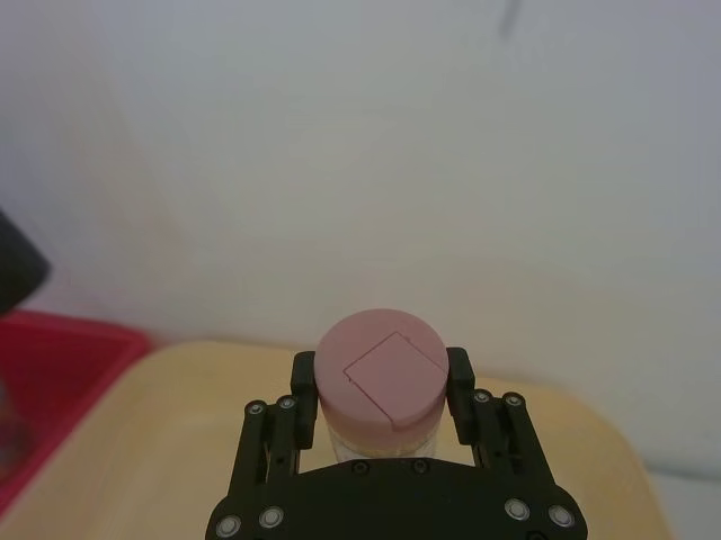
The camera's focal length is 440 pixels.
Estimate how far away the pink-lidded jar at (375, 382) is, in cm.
15.7
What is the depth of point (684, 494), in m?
0.34
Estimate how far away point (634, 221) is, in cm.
25.1
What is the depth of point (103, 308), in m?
0.37
